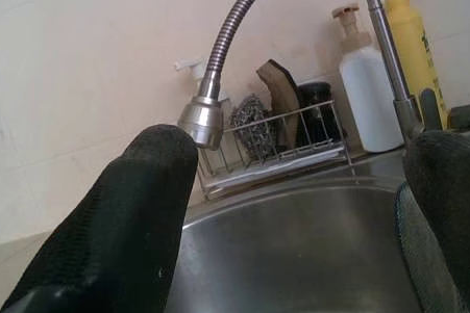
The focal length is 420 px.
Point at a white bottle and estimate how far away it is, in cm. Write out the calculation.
Pixel: (363, 71)
Opposite edges: (343, 6), (386, 149)
Apparent size = √((386 − 343)² + (149 − 6)²) = 149 px
True size ≈ 18.7 cm
Distance = focal length × true size / apparent size = 420 × 18.7 / 149 = 52.7 cm
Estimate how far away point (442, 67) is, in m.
0.56
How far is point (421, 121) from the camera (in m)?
0.46
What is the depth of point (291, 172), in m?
0.54
